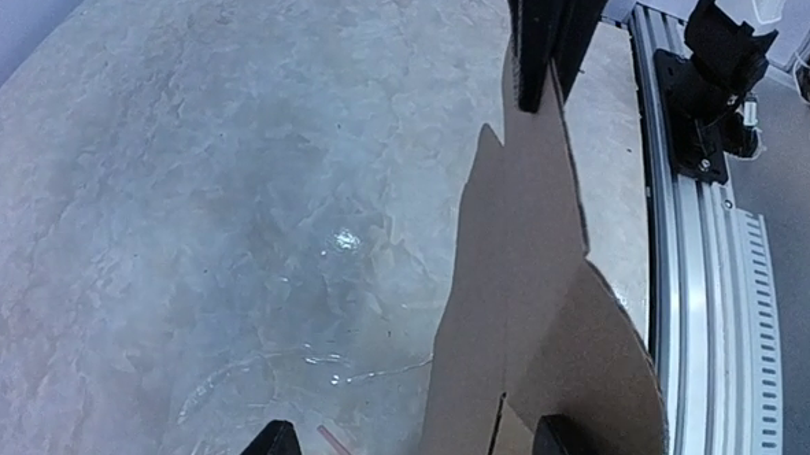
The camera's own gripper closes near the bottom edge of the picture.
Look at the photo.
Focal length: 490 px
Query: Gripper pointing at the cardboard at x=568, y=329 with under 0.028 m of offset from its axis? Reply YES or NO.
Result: NO
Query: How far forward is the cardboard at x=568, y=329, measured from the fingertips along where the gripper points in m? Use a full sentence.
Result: The approach depth from the fingertips to the cardboard at x=568, y=329 is about 0.006 m.
